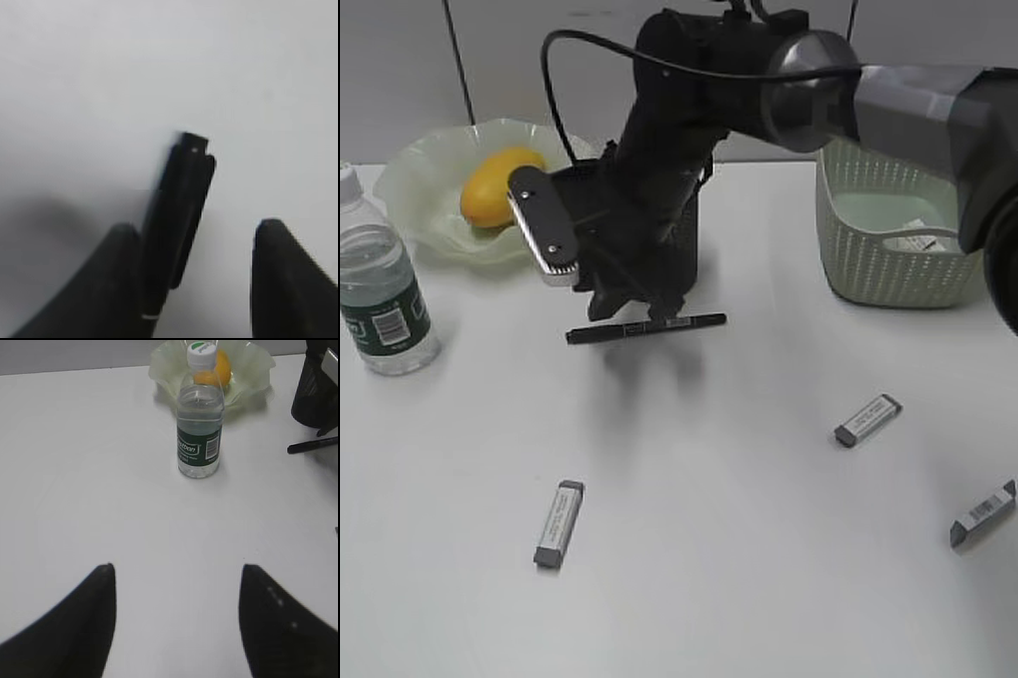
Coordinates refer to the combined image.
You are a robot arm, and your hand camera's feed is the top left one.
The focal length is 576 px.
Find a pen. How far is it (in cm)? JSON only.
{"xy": [178, 219], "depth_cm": 15.3}
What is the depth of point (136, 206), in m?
0.157
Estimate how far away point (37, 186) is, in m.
0.149
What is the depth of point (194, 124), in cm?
16.0
